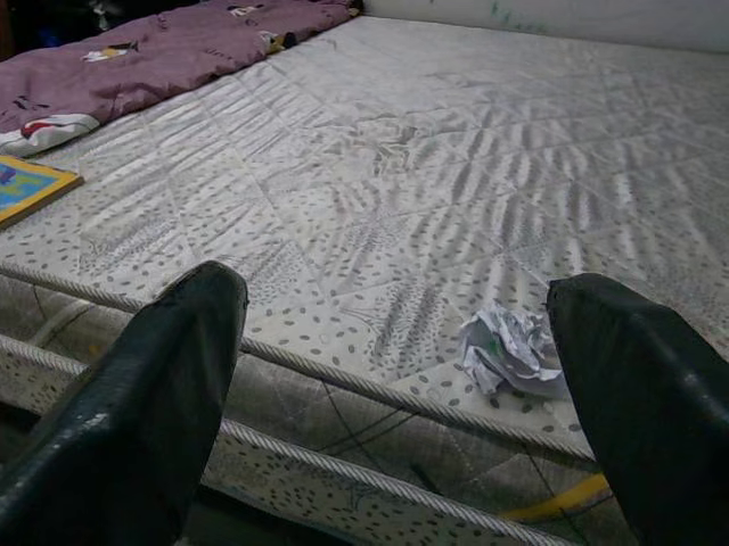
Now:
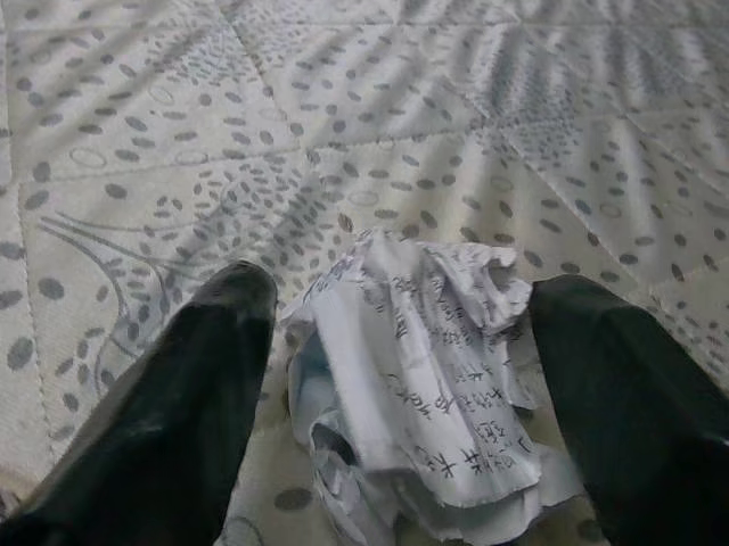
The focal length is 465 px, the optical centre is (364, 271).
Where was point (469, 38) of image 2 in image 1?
[489, 206]
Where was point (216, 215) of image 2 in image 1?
[397, 302]
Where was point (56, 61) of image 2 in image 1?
[317, 250]
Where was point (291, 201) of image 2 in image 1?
[423, 295]
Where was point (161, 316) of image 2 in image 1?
[389, 336]
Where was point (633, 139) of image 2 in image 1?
[579, 248]
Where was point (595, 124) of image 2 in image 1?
[558, 243]
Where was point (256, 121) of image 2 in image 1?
[401, 264]
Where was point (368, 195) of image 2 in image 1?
[452, 289]
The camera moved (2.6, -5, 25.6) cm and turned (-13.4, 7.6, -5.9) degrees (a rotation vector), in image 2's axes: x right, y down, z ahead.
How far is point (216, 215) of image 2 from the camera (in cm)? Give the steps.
Match in image 1: (397, 302)
Lens distortion: small
Without the rotation = (397, 302) rotated by (13.4, -7.6, 5.9) degrees = (337, 193)
Shift in x = 337 - 216 = 121 px
Pixels from centre = 337 - 364 = -27 px
Depth = (focal length * move right - pixels from centre * move ahead) / shift = (465 * 2.6 - (-27) * 25.6) / 121 = (1209 - (-691.2)) / 121 = 1900.2 / 121 = 15.7 cm
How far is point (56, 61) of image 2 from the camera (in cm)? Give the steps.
Match in image 1: (317, 250)
Lens distortion: small
Without the rotation = (317, 250) rotated by (13.4, -7.6, 5.9) degrees = (258, 128)
Shift in x = 258 - 56 = 202 px
Pixels from centre = 258 - 364 = -106 px
Depth = (focal length * move right - pixels from centre * move ahead) / shift = (465 * 2.6 - (-106) * 25.6) / 202 = (1209 - (-2713.6)) / 202 = 3922.6 / 202 = 19.4 cm
